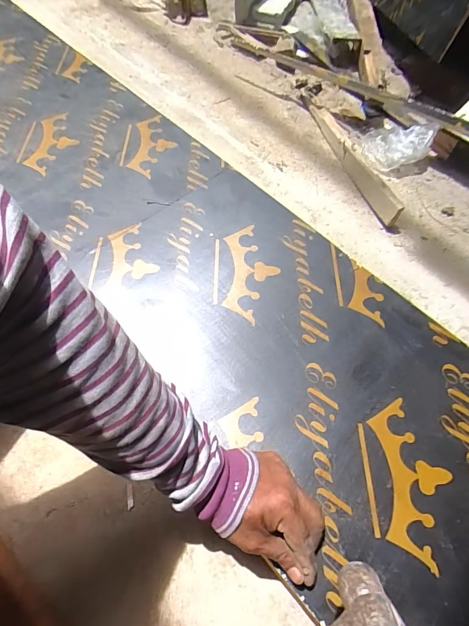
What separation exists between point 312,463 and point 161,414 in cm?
20.7

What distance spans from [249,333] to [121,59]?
0.873m

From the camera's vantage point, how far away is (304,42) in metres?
0.897

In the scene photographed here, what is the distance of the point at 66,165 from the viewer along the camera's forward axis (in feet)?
2.053

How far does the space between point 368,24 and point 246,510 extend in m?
1.081

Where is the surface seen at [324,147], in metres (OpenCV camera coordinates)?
(0.195, -0.357, 0.778)

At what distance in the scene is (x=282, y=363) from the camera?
0.463 m

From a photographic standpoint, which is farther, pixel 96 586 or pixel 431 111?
pixel 431 111

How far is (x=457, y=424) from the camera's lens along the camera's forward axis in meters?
0.433

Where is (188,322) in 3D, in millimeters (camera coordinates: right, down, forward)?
(-62, 14, 488)

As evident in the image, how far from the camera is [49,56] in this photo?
0.785m

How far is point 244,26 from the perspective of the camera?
37.56 inches

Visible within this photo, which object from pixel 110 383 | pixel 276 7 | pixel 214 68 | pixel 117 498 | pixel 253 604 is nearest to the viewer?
pixel 110 383

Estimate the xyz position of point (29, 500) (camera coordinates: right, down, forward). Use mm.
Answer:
(-242, 221, 424)

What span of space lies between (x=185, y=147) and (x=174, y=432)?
0.537 metres

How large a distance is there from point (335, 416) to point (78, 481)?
0.321 meters

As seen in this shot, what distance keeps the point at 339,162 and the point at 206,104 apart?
1.095 ft

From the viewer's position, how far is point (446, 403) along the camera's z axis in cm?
44.5

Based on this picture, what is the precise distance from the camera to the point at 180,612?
0.381 metres

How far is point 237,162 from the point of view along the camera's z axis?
73.5 cm

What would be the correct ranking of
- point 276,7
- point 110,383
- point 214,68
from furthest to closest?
1. point 276,7
2. point 214,68
3. point 110,383

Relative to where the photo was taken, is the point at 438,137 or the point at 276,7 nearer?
the point at 438,137

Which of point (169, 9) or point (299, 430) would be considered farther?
point (169, 9)
